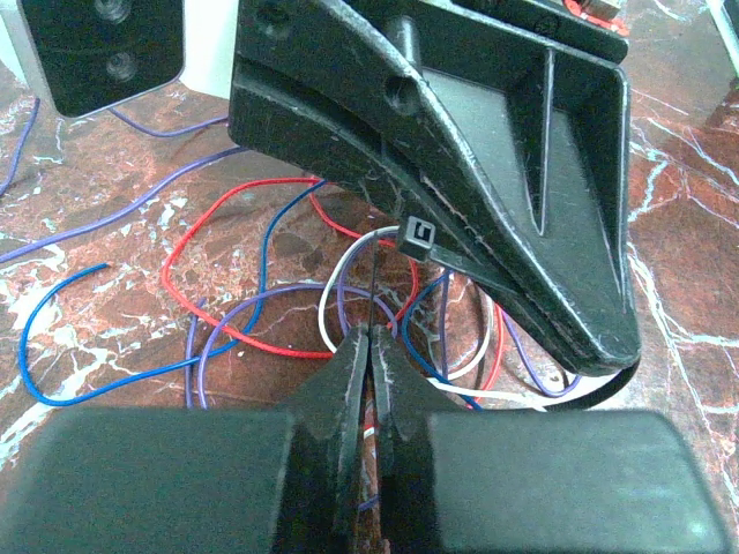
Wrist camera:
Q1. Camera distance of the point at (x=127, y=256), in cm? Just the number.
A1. 18.3

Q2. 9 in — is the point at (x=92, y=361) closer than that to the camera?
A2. yep

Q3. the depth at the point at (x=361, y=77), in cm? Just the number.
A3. 10.1

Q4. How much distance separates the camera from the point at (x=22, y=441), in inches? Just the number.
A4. 5.6

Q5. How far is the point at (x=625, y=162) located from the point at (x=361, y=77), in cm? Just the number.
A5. 7.3

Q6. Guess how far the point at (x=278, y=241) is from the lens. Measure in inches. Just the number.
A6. 7.6

